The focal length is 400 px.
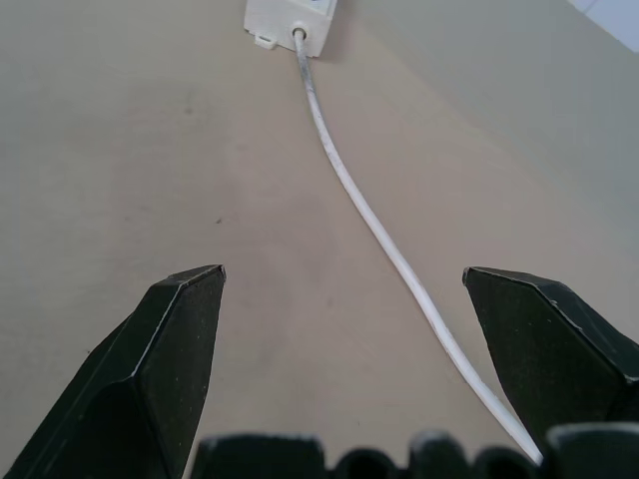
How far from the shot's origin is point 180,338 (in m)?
0.07

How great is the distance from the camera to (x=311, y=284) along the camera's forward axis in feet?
0.67

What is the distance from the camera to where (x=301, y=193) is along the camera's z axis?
9.16 inches

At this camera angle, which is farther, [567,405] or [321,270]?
[321,270]

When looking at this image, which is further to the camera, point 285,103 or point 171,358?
point 285,103

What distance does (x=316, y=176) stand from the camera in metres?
0.24

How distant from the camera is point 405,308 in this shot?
0.706 feet

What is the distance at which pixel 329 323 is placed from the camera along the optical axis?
0.639 ft

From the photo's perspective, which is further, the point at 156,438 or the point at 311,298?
the point at 311,298

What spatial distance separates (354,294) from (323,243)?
3.3 centimetres

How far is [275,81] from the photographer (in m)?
0.27

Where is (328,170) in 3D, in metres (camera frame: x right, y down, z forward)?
(0.009, -0.044, 0.249)

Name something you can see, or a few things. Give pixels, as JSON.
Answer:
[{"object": "cord", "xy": [379, 230]}]

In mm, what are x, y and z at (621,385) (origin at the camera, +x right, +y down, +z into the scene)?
(45, 22, 58)

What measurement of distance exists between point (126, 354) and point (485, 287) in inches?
3.07

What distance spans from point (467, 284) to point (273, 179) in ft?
0.49

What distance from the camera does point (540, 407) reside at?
7.4cm
